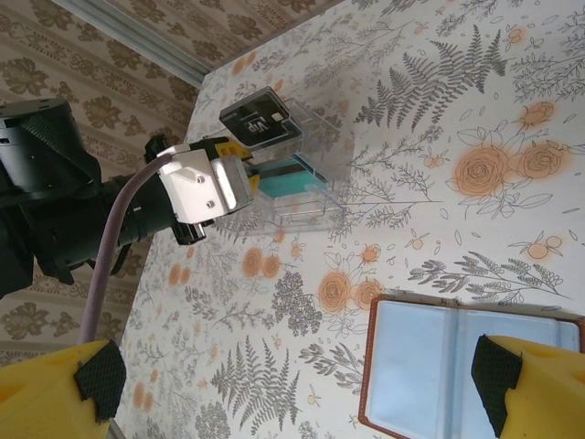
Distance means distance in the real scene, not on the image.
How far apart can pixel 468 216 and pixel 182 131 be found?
71.5cm

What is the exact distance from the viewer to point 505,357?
8.1 cm

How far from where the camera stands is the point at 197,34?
72.3 cm

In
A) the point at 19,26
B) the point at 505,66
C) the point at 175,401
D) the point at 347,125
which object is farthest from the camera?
the point at 19,26

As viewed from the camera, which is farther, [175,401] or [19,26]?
[19,26]

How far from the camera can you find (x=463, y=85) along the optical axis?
32.1 cm

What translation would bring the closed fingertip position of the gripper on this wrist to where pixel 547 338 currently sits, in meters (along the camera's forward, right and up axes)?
(0.122, 0.153, -0.037)

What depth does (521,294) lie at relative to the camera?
24.2 centimetres

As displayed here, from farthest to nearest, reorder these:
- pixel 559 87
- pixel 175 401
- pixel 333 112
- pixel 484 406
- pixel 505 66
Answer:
pixel 175 401 > pixel 333 112 > pixel 505 66 > pixel 559 87 > pixel 484 406

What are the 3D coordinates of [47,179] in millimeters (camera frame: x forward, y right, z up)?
(238, -167, 27)

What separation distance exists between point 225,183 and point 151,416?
0.456 m

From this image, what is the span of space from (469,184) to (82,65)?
0.745m

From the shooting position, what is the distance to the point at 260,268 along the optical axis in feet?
1.486

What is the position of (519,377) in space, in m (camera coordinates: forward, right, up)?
(0.077, 0.049, -0.034)

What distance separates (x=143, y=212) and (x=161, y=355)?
0.364 meters

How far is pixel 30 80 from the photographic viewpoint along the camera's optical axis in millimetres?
642

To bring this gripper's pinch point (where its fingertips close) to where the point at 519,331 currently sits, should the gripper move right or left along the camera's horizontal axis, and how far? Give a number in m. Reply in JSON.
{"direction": "right", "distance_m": 0.143}

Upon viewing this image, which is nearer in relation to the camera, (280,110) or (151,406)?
(280,110)

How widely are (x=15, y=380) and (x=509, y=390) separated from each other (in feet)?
0.345

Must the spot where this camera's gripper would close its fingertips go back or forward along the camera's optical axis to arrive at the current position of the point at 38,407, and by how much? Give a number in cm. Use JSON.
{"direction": "back", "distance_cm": 2.9}

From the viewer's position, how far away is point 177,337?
0.548m

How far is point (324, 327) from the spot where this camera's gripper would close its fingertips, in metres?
0.272

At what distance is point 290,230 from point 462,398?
0.821 ft

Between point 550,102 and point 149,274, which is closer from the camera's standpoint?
point 550,102

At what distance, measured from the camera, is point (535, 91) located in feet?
0.901

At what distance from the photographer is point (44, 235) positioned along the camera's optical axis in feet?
0.837

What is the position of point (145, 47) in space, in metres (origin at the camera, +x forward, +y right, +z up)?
(0.754, -0.319, 0.367)
